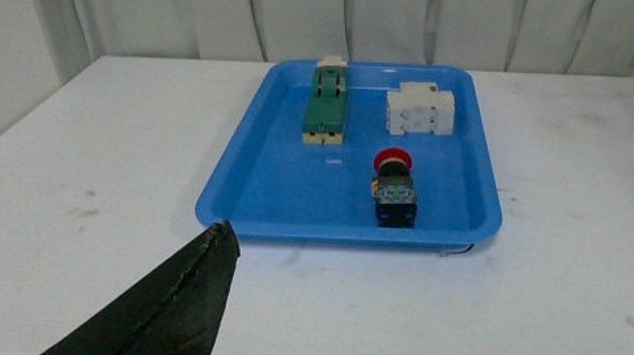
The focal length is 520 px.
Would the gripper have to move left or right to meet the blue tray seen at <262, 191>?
left
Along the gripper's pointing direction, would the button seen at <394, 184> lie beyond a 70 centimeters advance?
no
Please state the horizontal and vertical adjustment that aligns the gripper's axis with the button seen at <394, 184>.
left by 0.6 centimeters; down by 21.8 centimeters
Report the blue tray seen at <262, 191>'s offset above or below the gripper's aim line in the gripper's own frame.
down by 24.7 centimeters
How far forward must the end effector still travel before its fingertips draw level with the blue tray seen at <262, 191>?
32.9 centimeters
